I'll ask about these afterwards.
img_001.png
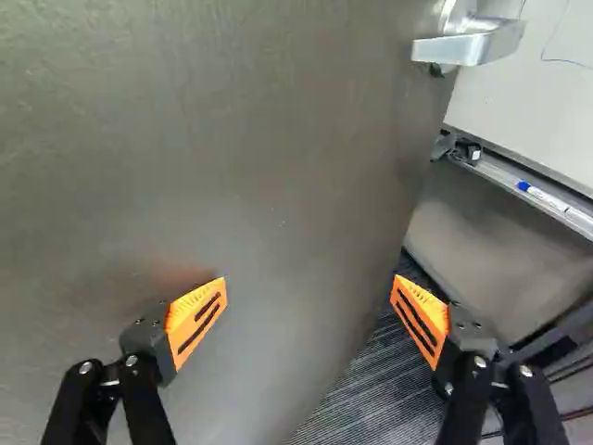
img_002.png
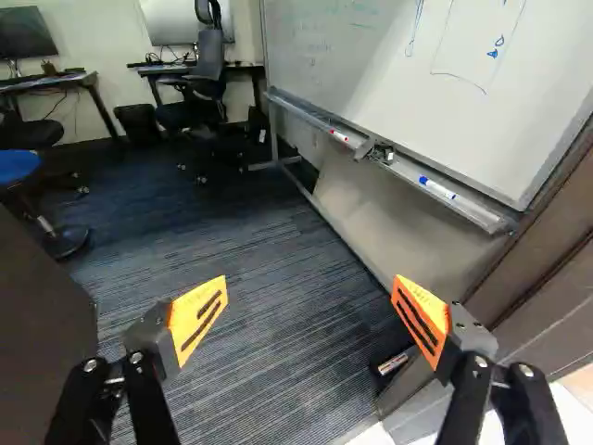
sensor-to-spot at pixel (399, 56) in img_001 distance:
0.202 m
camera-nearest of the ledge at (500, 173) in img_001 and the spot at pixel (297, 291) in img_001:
the spot at pixel (297, 291) in img_001
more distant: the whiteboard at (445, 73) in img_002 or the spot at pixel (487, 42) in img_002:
the whiteboard at (445, 73) in img_002
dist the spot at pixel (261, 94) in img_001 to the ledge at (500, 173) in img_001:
0.734 m
